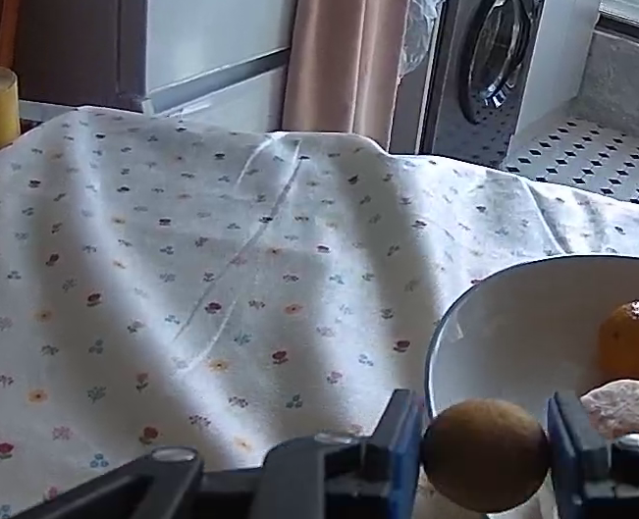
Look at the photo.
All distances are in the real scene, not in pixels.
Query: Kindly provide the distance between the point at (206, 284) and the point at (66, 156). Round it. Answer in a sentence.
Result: The distance is about 15 centimeters.
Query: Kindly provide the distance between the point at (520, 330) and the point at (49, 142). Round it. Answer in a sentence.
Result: The distance is about 31 centimeters.
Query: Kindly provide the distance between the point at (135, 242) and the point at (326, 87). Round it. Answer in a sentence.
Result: The distance is about 91 centimeters.
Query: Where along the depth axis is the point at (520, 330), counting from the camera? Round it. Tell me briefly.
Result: 29 centimeters, roughly.
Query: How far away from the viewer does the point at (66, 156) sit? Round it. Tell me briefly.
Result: About 43 centimeters.
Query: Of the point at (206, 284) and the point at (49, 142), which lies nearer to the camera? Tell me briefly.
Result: The point at (206, 284), I think.
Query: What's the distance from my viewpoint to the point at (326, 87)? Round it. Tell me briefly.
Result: 123 centimeters from the camera.
